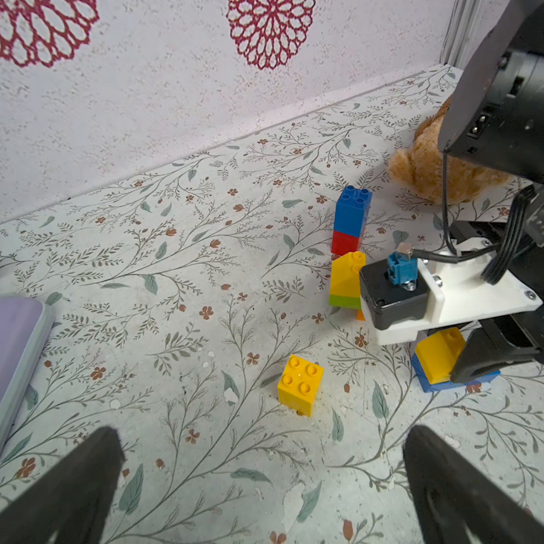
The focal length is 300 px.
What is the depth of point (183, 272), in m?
0.392
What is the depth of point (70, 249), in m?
0.436
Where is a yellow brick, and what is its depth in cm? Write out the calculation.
Position in the image: (301, 376)
Endpoints: (281, 377), (317, 392)
Span in the image = √((317 - 281)² + (392 - 377)²) = 39 px
Real span ≈ 3.1 cm
Depth = focal length · real span / span in the image = 300 · 3.1 / 39 = 23.8 cm
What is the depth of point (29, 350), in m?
0.314
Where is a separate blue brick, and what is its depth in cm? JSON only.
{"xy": [352, 205], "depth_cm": 33.1}
